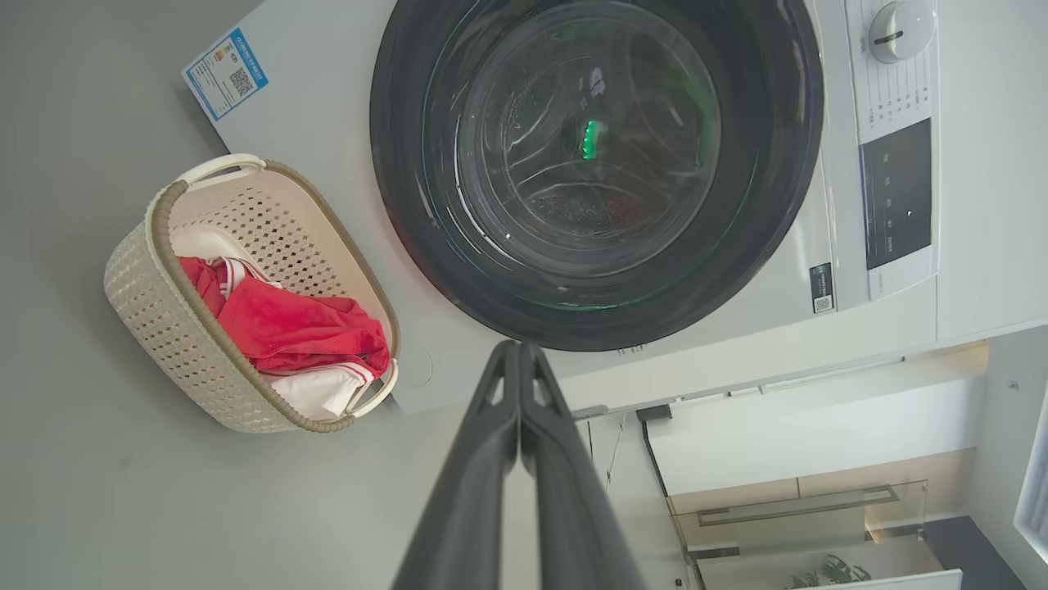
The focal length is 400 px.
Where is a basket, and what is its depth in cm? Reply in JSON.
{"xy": [256, 203], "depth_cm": 46.5}
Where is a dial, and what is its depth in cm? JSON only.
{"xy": [904, 21], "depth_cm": 31.2}
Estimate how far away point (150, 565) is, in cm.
32.5
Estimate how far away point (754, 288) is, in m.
0.453
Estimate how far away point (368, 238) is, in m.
0.521
